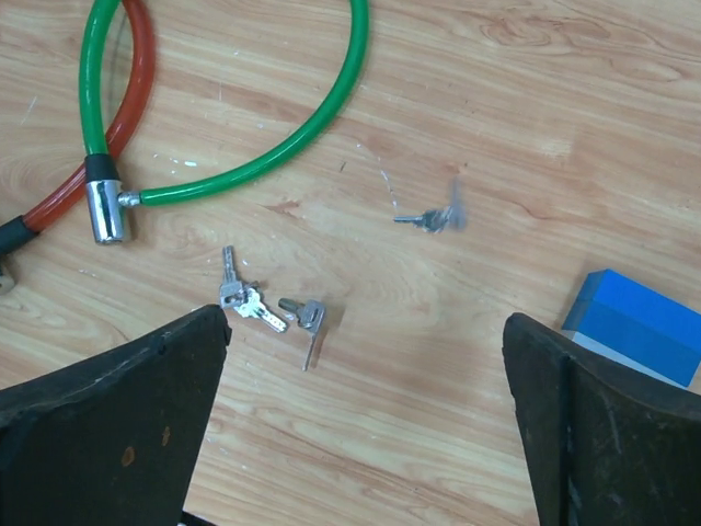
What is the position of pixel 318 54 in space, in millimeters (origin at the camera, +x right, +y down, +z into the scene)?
(-21, -142, 319)

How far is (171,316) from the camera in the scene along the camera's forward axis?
316mm

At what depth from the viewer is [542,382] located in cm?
10.8

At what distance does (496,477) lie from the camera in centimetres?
27.3

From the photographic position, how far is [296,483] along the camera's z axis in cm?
29.2

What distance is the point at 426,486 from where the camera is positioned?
28.0cm

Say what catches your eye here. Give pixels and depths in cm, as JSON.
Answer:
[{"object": "single key", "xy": [428, 219], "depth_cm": 29.6}]

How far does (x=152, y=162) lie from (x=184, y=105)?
0.045m

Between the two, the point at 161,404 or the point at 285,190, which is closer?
the point at 161,404

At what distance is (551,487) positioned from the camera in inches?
4.05

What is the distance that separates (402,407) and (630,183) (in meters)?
0.197

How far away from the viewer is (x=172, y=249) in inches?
12.64

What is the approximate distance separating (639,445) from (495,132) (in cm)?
25.9

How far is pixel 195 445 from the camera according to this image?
0.422 ft

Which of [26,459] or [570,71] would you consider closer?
[26,459]

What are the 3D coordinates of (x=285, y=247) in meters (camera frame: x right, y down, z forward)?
(-0.042, -0.010, 0.309)

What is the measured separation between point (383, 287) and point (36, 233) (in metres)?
0.241

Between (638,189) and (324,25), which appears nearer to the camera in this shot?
(638,189)
